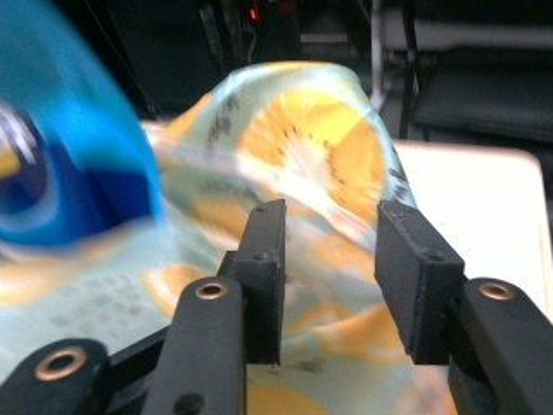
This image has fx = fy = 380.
### How far from the camera would you say the spot at pixel 517,44 is? No need to be exact.
approx. 1.02 metres

### How far from the camera would you say the spot at pixel 515,343 is? No need to be exact.
approx. 0.05 metres

### How far from the camera would you say the spot at pixel 133,33 is? No need to be exact.
approx. 1.50 metres

### How far from the camera would you say the spot at pixel 227,298 is? No need to be exact.
approx. 0.07 metres

### How far from the camera would you say the spot at pixel 218,63 is? No need to be exact.
approx. 1.70 metres

### How far from the camera would you say the spot at pixel 50,163 is? No need to be exact.
approx. 0.13 metres

